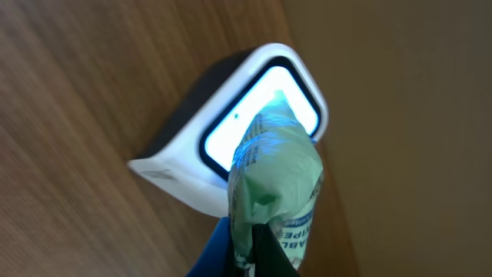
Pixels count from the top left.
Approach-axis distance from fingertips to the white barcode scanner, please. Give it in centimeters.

5.7 cm

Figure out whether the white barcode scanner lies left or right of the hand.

Left

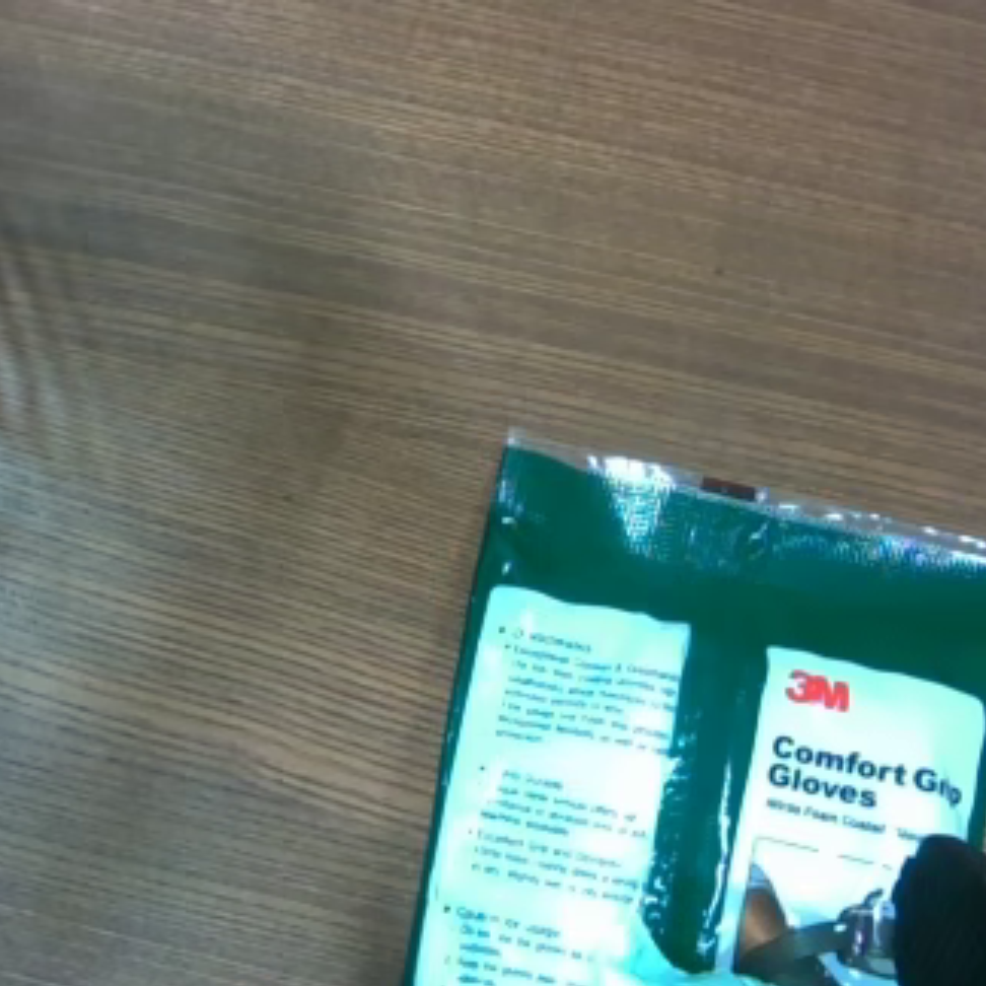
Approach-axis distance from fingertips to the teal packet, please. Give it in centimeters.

13.4 cm

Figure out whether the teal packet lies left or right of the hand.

Right

